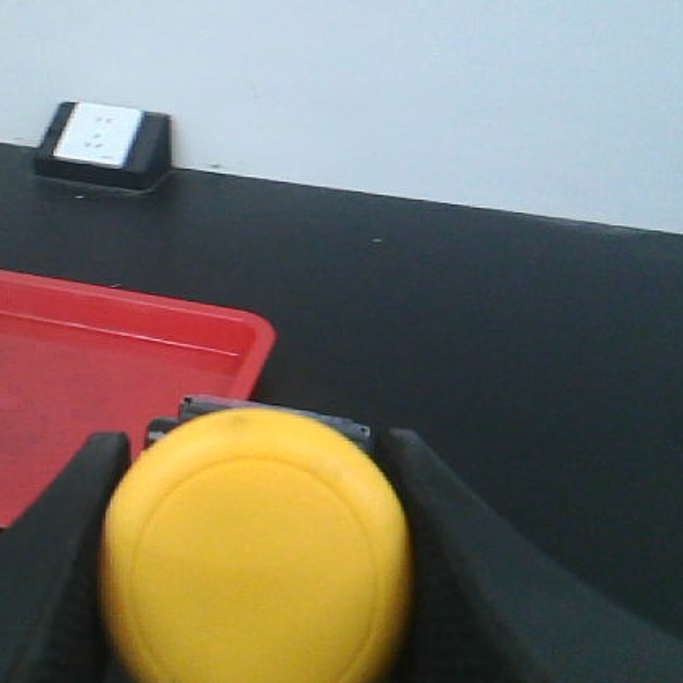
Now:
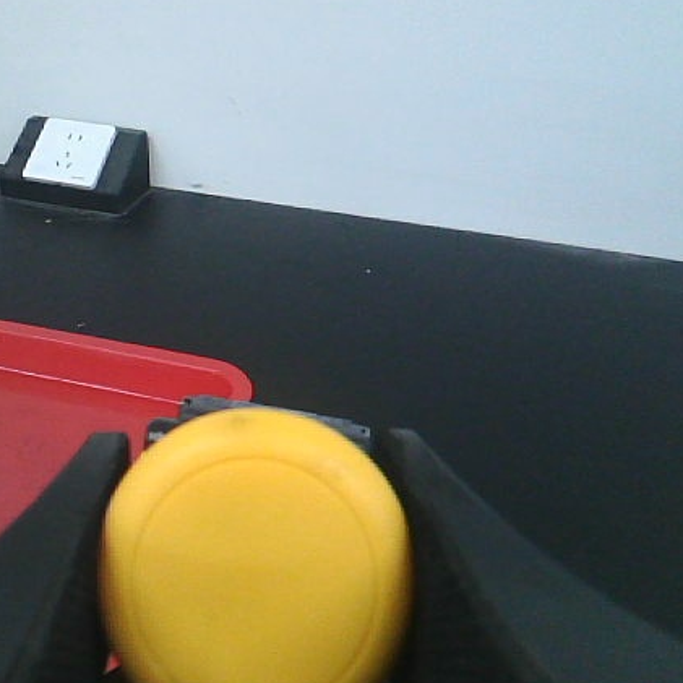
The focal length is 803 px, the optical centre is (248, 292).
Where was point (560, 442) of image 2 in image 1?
[554, 384]
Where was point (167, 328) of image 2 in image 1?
[195, 289]
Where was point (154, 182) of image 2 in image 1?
[175, 163]
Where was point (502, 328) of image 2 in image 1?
[502, 290]
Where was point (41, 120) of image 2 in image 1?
[71, 105]
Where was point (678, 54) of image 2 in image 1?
[665, 39]
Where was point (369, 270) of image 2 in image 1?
[379, 240]
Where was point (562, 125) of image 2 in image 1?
[558, 106]
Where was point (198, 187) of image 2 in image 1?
[217, 167]
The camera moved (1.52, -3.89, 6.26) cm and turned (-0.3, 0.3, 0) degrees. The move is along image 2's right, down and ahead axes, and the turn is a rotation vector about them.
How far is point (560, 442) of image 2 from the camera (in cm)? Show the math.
Match in image 1: (554, 384)
Lens distortion: small
Corrected for the turn = (554, 384) rotated by (0.3, -0.3, 0) degrees = (549, 380)
Disparity in y = 380 - 442 = -62 px
Pixels from centre = 380 - 292 = 88 px
Depth = (focal length * move down - pixels from centre * move ahead) / disparity = (803 * (-3.89) - 88 * 6.26) / (-62) = (-3123.67 - 550.88) / (-62) = -3674.55 / (-62) = 59.3 cm
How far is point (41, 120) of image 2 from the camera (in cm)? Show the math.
Match in image 1: (71, 105)
Lens distortion: small
Corrected for the turn = (71, 105) rotated by (0.3, -0.3, 0) degrees = (66, 100)
Disparity in x = 66 - 41 = 25 px
Pixels from centre = 66 - 248 = -182 px
Depth = (focal length * move right - pixels from centre * move ahead) / disparity = (803 * 1.52 - (-182) * 6.26) / 25 = (1220.56 - (-1139.32)) / 25 = 2359.88 / 25 = 94.4 cm
